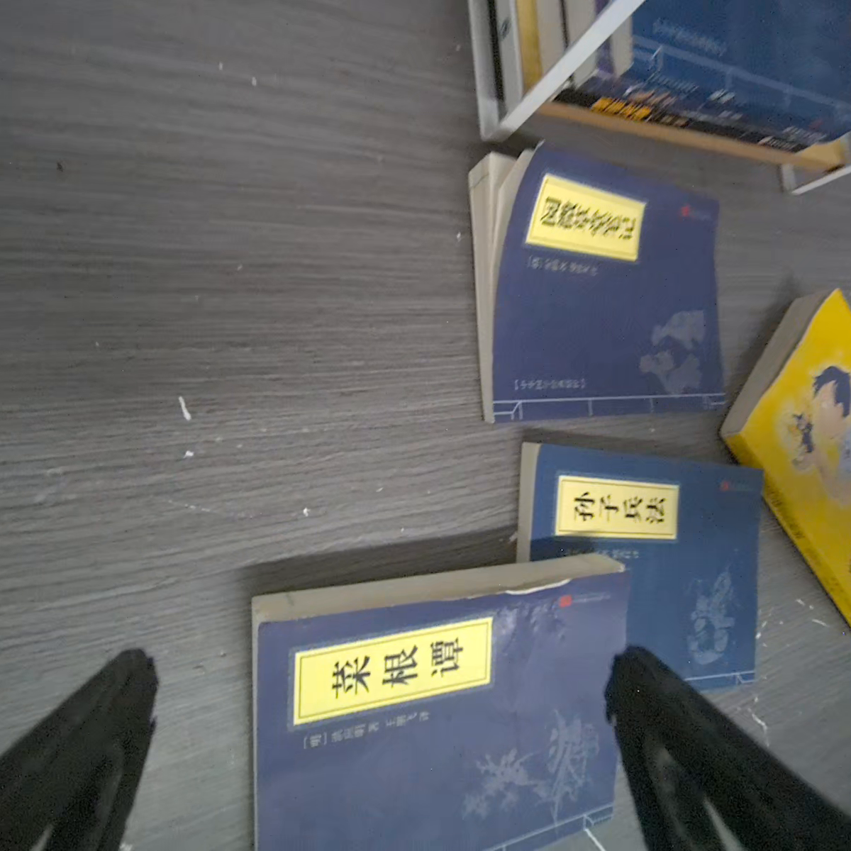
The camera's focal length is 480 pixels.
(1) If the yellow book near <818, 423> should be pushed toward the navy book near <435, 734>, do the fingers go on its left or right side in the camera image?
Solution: Right
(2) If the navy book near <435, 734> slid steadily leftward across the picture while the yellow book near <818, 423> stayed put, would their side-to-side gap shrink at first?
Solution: No
